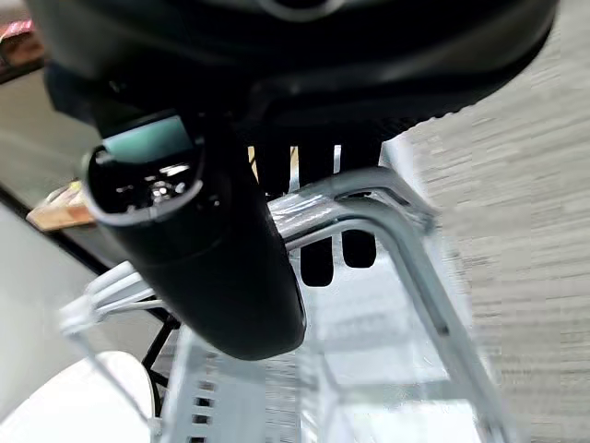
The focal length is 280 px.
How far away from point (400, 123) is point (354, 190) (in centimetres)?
2.6

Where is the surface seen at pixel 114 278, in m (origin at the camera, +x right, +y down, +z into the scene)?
(-0.098, 0.026, 0.152)

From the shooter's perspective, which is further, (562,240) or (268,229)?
(562,240)

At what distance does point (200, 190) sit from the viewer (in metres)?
0.054

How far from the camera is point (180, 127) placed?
0.178 feet

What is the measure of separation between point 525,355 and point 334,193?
2.765ft

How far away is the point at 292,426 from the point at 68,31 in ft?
1.163

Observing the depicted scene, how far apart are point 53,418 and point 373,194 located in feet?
2.857

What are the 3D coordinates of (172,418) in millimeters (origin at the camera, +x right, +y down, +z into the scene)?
(-108, 167, 246)

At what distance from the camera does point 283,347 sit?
94 millimetres

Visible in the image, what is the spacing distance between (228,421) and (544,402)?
2.267 ft

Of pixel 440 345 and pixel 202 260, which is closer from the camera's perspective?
pixel 202 260

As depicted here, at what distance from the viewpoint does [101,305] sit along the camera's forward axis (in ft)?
0.532

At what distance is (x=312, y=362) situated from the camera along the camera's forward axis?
34.1 cm

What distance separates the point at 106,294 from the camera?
156 mm

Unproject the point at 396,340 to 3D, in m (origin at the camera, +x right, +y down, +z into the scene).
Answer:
(0.121, 0.129, 0.326)

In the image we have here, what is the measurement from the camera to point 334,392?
0.309 m

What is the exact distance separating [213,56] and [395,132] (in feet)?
0.159

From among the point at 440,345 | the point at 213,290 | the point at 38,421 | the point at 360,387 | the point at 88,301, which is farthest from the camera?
the point at 38,421

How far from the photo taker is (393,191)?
0.091 m

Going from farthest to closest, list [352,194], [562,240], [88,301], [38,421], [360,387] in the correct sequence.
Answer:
[562,240] → [38,421] → [360,387] → [88,301] → [352,194]

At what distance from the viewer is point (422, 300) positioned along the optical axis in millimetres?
101

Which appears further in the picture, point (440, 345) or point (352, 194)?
point (440, 345)
